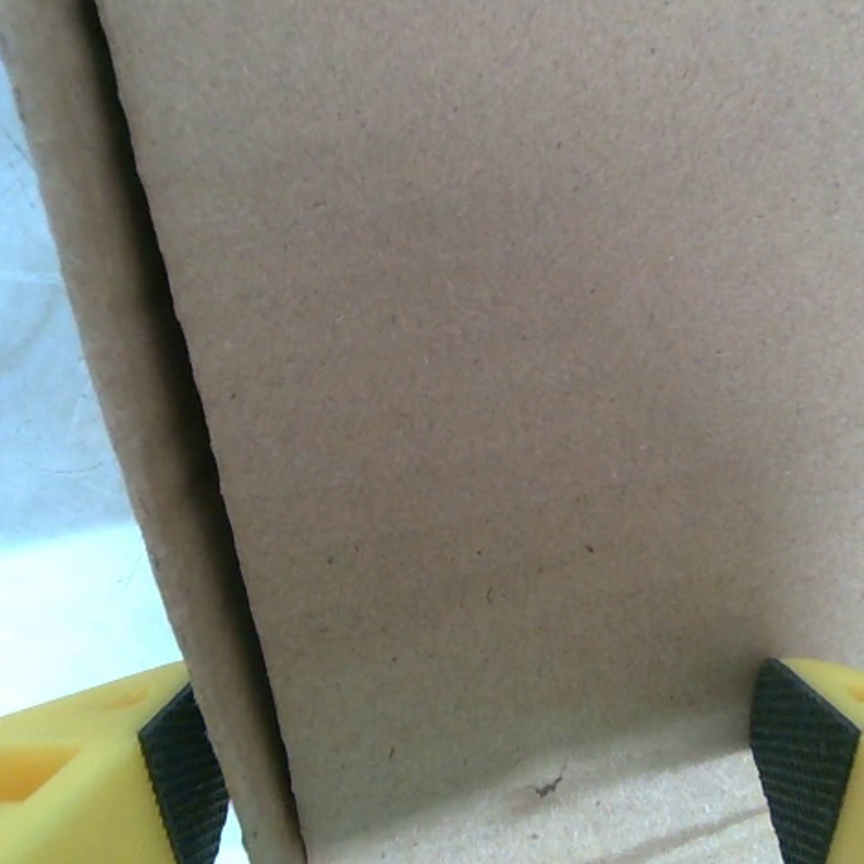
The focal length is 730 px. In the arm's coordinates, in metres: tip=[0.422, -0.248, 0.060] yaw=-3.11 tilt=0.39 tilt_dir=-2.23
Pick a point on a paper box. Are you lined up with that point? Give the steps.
Paper box: pixel (610, 349)
Going straight down, the gripper lands at: (495, 698)
Offset right in the image ~ 0.008 m
Offset up in the image ~ 0.046 m
Image right, in the arm's axes = (cos(yaw), sin(yaw)) = (cos(-3.11), sin(-3.11)) = (-1.000, -0.032)
Image up, in the arm's axes = (-sin(yaw), cos(yaw)) = (0.032, -1.000)
Move = offset right * image right + offset up * image up = 0.008 * (-1.000, -0.032) + 0.046 * (0.032, -1.000) = (-0.007, -0.046) m
Target = tip + move = (0.422, -0.248) + (-0.007, -0.046) = (0.415, -0.294) m
Distance to move = sqrt((-0.007)**2 + (-0.046)**2) = 0.047 m
Lined up (within 0.02 m)? 0.047 >= 0.02, so no
